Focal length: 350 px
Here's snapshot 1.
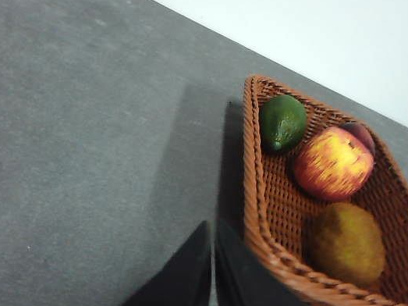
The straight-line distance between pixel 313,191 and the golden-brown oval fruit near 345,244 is 9cm.
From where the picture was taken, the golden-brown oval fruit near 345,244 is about 27cm away.
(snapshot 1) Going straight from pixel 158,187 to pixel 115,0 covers 43cm.
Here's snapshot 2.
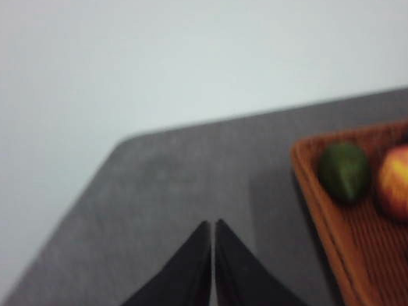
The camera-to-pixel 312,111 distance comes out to 70cm.
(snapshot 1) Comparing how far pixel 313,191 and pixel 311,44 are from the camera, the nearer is pixel 313,191.
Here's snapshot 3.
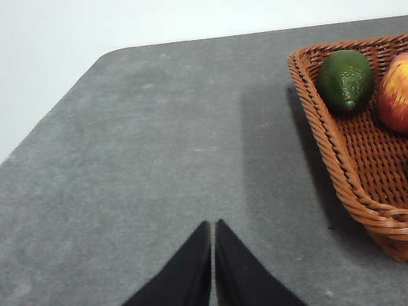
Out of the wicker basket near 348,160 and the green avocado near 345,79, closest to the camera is the wicker basket.
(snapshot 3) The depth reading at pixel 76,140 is 44cm.
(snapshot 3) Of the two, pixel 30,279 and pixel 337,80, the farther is pixel 337,80.
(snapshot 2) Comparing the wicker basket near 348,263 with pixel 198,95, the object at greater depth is pixel 198,95.
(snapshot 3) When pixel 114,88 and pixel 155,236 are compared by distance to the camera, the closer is pixel 155,236.
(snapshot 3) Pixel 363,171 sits 30cm from the camera.
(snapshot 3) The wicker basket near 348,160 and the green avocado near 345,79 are 14cm apart.
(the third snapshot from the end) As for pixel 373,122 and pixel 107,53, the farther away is pixel 373,122.
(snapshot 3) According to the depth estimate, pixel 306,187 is 31cm from the camera.
